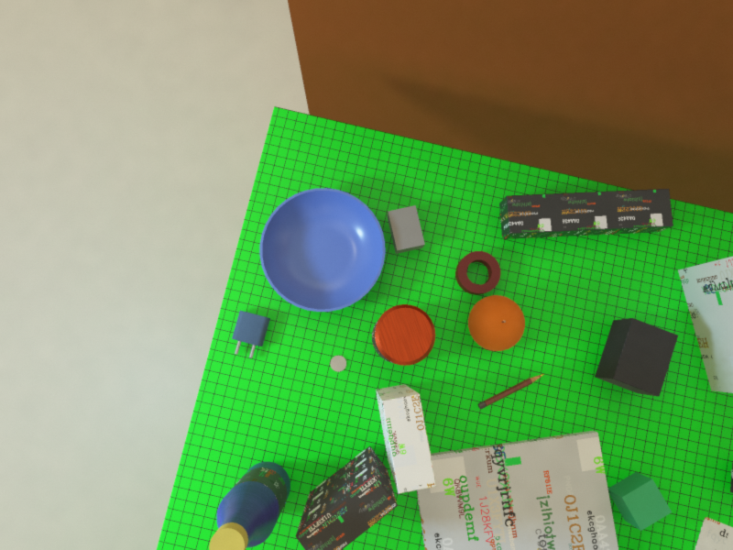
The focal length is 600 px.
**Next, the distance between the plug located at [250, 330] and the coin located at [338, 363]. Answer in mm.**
118 millimetres.

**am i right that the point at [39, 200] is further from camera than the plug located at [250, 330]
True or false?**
True.

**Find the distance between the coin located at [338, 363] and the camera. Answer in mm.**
762 millimetres.

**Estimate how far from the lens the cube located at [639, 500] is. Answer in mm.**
708 millimetres.

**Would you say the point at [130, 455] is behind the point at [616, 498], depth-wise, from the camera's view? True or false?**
True.

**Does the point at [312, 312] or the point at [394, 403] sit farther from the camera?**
The point at [312, 312].

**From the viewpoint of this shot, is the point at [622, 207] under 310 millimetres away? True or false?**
False.

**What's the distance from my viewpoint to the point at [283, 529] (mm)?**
738 millimetres.

